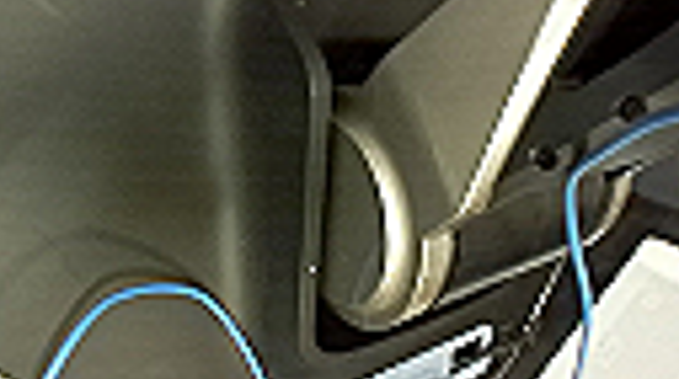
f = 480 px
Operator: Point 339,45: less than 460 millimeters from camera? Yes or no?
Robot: yes
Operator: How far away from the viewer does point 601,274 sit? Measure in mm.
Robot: 911
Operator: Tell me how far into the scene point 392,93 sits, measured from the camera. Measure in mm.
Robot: 209
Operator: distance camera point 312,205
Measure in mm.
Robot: 231
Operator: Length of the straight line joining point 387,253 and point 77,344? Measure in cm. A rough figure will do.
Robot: 15
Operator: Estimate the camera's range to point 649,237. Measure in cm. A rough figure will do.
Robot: 89
